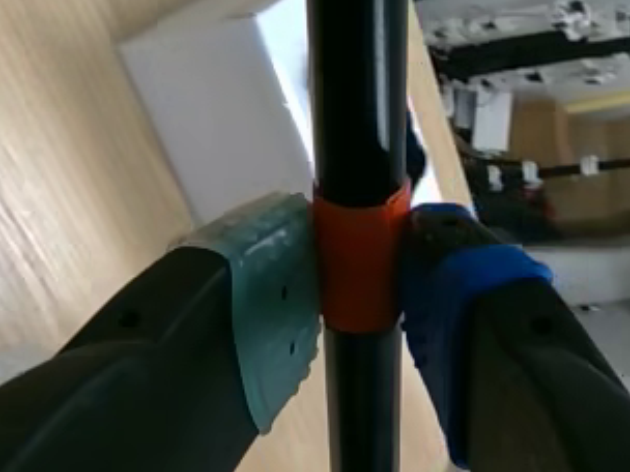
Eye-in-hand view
Question: When you look at this photo, can you tell me which of the two, the spot at (249, 274) or the spot at (170, 94), is positioned farther away from the camera that took it?
Answer: the spot at (170, 94)

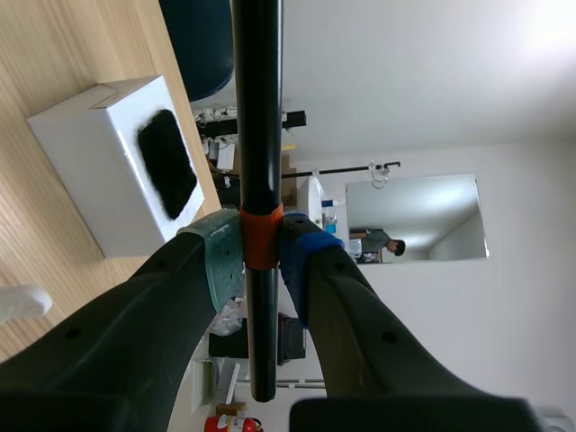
Question: When you look at this photo, can you tell me which of the two, the spot at (396, 377) or the spot at (207, 391), is positioned farther away from the camera that took it?
Answer: the spot at (207, 391)

